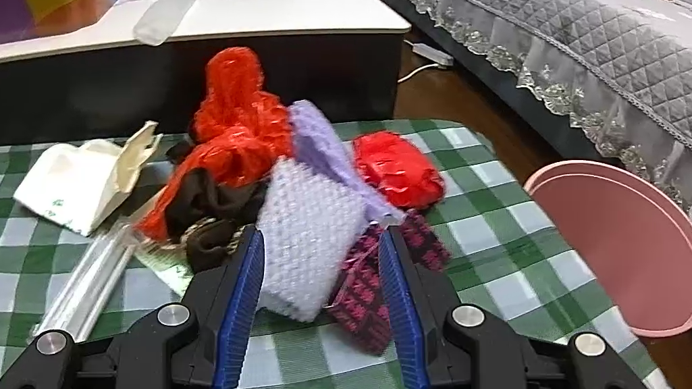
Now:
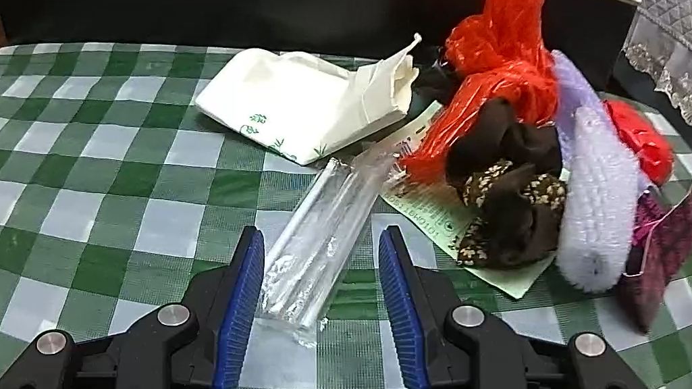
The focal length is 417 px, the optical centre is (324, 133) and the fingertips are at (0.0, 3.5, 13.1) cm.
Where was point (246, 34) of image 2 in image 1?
[63, 128]
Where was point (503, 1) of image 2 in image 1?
[217, 76]
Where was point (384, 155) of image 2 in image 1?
[124, 225]
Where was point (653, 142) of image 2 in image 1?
[401, 170]
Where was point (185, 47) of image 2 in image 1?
[17, 147]
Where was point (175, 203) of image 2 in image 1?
[2, 274]
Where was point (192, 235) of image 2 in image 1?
[11, 296]
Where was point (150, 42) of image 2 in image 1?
out of view
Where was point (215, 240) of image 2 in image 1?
[24, 299]
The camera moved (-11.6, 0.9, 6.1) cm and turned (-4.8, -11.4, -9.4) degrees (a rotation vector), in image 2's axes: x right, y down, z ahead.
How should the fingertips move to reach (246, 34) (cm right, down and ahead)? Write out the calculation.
In image 1: (63, 128)
Lens distortion: too large to triangulate
Estimated depth ≈ 31.9 cm
Right of the camera ≈ -6.1 cm
Down from the camera ≈ -7.8 cm
Offset = (right, down, depth) - fingertips = (-6.1, -7.8, 31.9) - (0.0, 3.5, 13.1) = (-6.1, -11.3, 18.8) cm
Between the fingers? no
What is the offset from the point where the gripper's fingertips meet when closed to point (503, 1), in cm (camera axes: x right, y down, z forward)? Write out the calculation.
In image 1: (217, 76)
Lens distortion: too large to triangulate
Estimated depth ≈ 22.4 cm
Right of the camera ≈ 10.7 cm
Down from the camera ≈ -7.9 cm
Offset = (right, down, depth) - fingertips = (10.7, -7.9, 22.4) - (0.0, 3.5, 13.1) = (10.7, -11.4, 9.3) cm
Between the fingers? no
